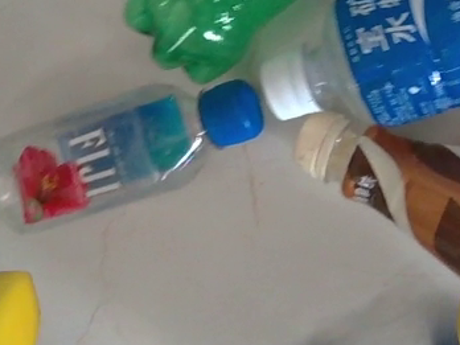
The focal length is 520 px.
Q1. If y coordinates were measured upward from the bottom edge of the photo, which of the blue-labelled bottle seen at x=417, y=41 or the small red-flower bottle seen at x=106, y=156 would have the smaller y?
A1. the small red-flower bottle

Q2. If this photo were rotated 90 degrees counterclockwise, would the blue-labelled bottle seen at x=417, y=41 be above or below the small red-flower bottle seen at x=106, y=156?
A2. above

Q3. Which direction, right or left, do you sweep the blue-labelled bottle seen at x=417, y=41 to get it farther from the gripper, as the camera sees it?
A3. right

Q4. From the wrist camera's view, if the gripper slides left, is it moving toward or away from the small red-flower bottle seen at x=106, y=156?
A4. toward

